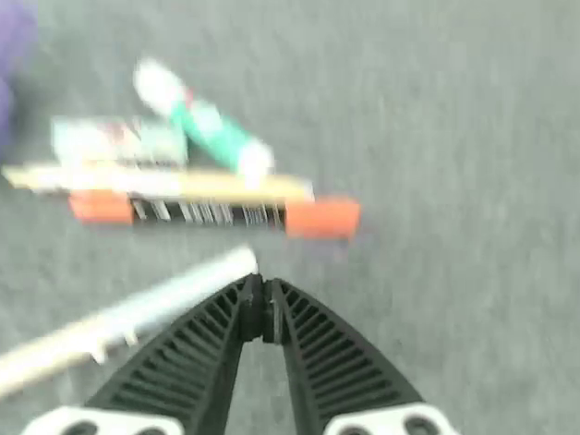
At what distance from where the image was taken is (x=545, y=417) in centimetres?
19.7

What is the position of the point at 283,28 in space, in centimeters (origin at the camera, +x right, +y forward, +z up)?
(-0.5, 29.1, 13.1)

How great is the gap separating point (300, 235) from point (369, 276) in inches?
1.66

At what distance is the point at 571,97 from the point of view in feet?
1.024

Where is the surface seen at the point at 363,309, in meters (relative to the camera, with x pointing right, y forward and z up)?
(0.037, 0.207, -0.046)

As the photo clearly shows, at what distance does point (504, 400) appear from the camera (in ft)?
0.648

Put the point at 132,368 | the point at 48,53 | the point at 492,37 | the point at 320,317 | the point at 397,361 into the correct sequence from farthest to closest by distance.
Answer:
1. the point at 492,37
2. the point at 48,53
3. the point at 397,361
4. the point at 320,317
5. the point at 132,368

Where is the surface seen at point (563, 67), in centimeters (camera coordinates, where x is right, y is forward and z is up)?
(21.8, 32.8, 11.9)

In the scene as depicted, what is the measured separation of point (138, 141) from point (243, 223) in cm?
7.2

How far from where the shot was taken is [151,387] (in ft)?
0.274

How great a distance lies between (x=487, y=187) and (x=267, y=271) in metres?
0.150

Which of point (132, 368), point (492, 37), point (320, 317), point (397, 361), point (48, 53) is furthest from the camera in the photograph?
point (492, 37)

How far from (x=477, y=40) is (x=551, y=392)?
10.06 inches

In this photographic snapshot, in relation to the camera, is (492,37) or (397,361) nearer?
(397,361)

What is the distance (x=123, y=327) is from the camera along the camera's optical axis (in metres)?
0.184

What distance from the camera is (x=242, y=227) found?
0.216 meters

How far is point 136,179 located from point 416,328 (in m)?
0.157

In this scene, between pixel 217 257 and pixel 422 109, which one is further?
pixel 422 109

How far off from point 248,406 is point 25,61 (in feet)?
0.739

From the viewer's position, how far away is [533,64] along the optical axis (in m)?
0.323

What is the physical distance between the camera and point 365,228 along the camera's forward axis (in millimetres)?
229

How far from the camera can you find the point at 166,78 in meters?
0.236

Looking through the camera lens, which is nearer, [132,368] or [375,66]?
[132,368]
